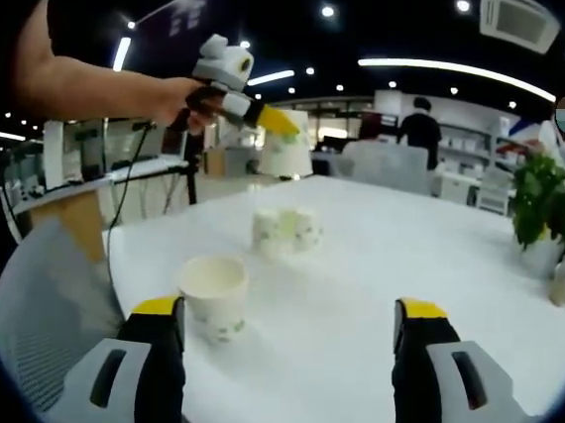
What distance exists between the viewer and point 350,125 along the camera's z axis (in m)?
5.227

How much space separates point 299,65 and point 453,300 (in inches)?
196.32

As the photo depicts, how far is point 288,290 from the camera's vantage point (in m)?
0.309

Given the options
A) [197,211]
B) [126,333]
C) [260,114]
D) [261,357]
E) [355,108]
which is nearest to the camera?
[126,333]

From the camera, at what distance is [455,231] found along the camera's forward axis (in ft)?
1.652

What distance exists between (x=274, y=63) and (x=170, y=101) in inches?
187.65

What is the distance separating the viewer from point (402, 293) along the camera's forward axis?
0.928ft

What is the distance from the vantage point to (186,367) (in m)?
0.164

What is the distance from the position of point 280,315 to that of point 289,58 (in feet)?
15.339

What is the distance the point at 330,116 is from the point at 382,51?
9.496 ft

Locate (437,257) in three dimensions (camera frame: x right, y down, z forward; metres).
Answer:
(0.355, 0.107, 0.379)

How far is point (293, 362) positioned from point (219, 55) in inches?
15.38

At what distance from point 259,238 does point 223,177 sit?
17.544 ft

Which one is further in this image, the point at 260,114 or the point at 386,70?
the point at 386,70

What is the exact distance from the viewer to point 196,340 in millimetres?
204

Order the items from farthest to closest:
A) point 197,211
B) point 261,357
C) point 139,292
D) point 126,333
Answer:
point 197,211 > point 139,292 > point 261,357 > point 126,333

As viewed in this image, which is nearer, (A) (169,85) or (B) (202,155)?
(A) (169,85)

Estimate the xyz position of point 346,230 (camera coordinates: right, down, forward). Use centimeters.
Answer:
(16.7, 5.0, 53.1)

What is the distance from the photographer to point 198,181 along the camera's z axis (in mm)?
5107

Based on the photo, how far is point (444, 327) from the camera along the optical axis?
2.35 inches

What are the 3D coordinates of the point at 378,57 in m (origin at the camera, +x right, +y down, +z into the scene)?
(1.743, -2.822, 2.795)

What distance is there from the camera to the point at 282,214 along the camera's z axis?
1.332 ft

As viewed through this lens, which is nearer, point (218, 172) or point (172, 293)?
point (172, 293)
